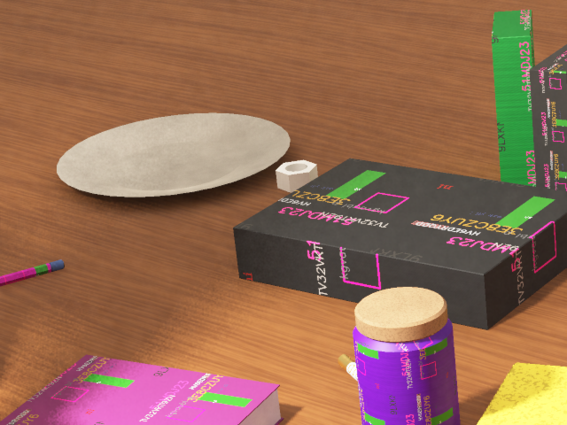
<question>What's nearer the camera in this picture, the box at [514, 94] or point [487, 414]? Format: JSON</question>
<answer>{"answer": "point [487, 414]"}</answer>
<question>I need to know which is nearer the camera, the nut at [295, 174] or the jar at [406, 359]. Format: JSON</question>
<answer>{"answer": "jar"}</answer>
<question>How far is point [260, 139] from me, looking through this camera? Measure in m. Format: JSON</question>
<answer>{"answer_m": 2.07}</answer>
